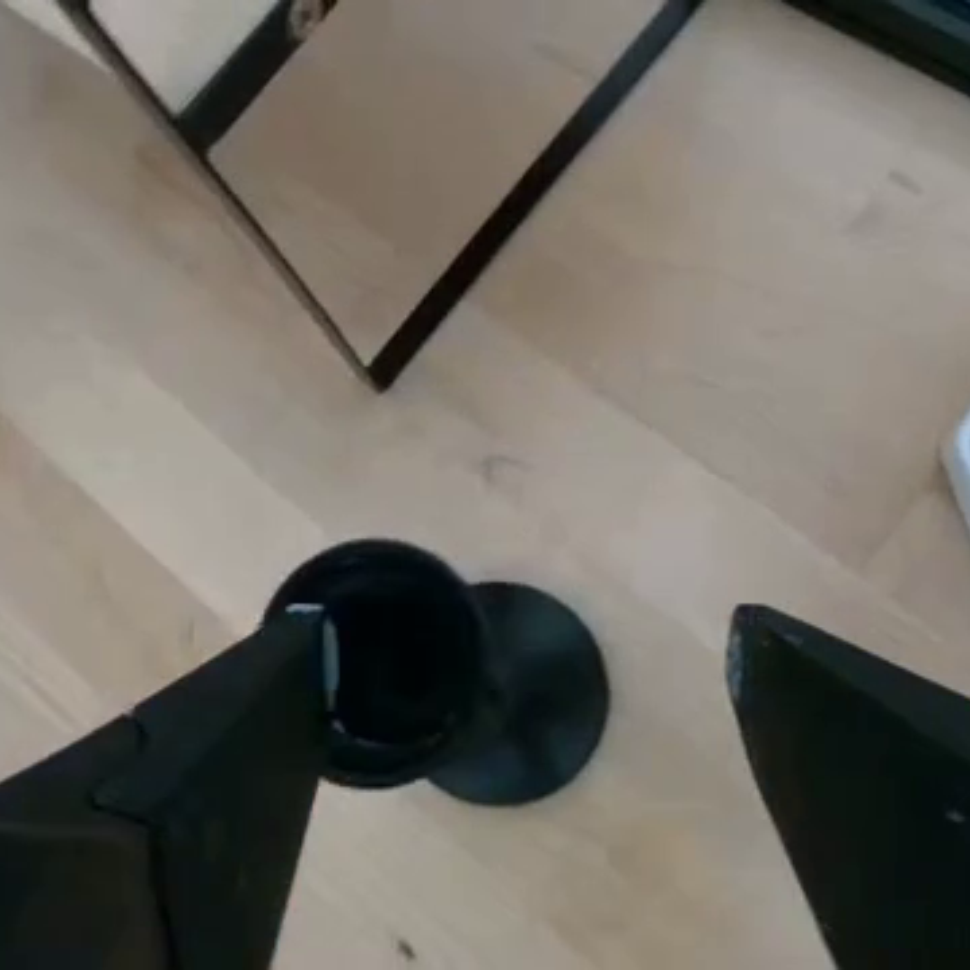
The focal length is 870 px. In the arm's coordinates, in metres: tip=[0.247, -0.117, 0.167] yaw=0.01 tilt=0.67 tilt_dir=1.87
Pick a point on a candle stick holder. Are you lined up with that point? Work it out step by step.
Candle stick holder: at (432, 674)
Where the gripper would land, going straight down: (596, 695)
Offset right in the picture: about -0.014 m
Offset up in the picture: about -0.004 m
Picture right, in the arm's axes = (cos(yaw), sin(yaw)) = (cos(0.01), sin(0.01)) = (1.000, 0.010)
Picture up, in the arm's axes = (-sin(yaw), cos(yaw)) = (-0.010, 1.000)
Move = offset right * picture right + offset up * picture up = -0.014 * (1.000, 0.010) + (-0.004) * (-0.010, 1.000) = (-0.014, -0.004) m
New position = tip + move = (0.247, -0.117) + (-0.014, -0.004) = (0.233, -0.121) m
Distance to move = sqrt((-0.014)^2 + (-0.004)^2) = 0.015 m
Lined up (within 0.02 m)? 0.015 < 0.02, so yes
